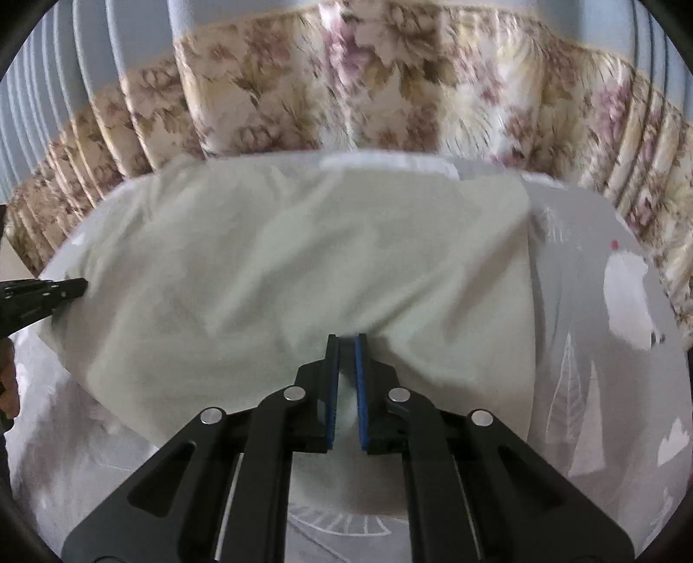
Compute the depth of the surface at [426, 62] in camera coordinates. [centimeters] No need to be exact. Around 32cm.
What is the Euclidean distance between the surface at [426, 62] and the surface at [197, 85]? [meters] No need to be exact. Estimated: 0.38m.
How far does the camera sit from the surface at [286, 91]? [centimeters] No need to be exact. 39cm, roughly.
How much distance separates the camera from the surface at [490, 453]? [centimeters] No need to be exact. It's roughly 5cm from the lens.
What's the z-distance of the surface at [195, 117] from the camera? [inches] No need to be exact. It's roughly 14in from the lens.
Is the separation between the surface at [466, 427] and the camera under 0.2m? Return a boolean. True
